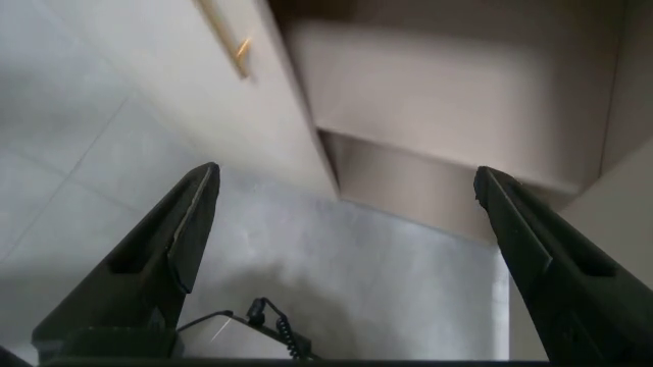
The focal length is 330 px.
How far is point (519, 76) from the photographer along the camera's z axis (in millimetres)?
517

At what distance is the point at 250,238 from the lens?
0.929 m

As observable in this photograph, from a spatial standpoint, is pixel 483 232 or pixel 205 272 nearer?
pixel 483 232

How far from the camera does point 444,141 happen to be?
1.620 ft

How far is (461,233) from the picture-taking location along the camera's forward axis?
0.694 meters

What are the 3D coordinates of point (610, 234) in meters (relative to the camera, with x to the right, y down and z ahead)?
(0.266, 0.050, 0.311)

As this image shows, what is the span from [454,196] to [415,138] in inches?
11.10

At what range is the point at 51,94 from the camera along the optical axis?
0.567m

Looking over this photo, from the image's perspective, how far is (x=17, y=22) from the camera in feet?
1.634

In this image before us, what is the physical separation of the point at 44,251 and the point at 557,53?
981 millimetres

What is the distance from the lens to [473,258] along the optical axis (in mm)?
785

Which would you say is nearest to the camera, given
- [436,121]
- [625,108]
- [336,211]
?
[625,108]

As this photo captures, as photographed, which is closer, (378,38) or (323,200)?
(378,38)

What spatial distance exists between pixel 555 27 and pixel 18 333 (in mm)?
1147

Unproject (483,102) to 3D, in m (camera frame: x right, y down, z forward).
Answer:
(0.240, -0.122, 0.509)

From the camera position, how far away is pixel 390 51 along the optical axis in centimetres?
58.9

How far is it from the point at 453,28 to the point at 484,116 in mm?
198

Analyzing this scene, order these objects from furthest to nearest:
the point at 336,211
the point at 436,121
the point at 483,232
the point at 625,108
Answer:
the point at 336,211
the point at 483,232
the point at 436,121
the point at 625,108

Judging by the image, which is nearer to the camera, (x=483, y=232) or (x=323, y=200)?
(x=483, y=232)

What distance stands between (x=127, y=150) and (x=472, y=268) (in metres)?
0.827

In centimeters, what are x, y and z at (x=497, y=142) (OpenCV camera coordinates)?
(24.4, -5.7, 47.5)

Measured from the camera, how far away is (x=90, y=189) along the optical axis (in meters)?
0.681

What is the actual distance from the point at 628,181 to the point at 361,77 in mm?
390
